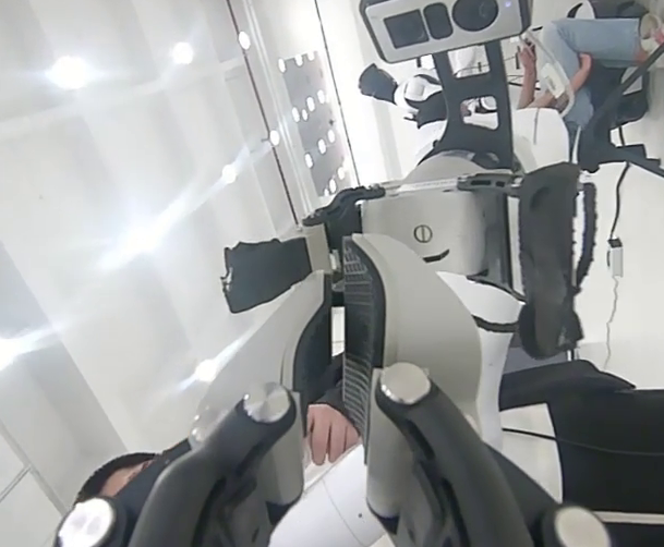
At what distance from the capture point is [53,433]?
506.9cm

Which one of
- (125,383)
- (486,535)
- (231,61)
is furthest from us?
(231,61)

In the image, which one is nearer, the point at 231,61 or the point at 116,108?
the point at 116,108

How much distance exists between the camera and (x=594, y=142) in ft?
7.464

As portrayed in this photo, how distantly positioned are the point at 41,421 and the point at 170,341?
5.051ft

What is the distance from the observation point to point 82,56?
5.321 metres

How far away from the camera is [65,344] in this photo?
4.924m

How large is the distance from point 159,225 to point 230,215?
118.1 cm

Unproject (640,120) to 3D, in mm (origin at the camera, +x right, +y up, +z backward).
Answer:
(1681, 835, -2616)

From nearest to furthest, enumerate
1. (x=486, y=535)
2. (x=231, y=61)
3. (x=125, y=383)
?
(x=486, y=535)
(x=125, y=383)
(x=231, y=61)

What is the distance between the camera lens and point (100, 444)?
17.210 ft

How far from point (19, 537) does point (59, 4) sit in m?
5.474

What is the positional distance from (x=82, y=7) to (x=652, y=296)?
6.146m

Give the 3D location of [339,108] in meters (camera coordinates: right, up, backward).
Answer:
(0.119, 2.502, -7.318)

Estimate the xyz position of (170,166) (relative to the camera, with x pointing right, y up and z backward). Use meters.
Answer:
(-2.035, 1.358, -6.114)

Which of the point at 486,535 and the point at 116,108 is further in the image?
the point at 116,108

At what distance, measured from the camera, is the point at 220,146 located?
6.801 m

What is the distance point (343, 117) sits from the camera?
7338mm

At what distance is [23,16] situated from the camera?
4.961 metres

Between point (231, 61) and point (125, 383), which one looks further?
point (231, 61)

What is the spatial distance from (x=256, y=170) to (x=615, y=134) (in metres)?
5.418

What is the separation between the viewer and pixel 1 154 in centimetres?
467.0

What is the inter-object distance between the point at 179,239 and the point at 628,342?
4.978 metres
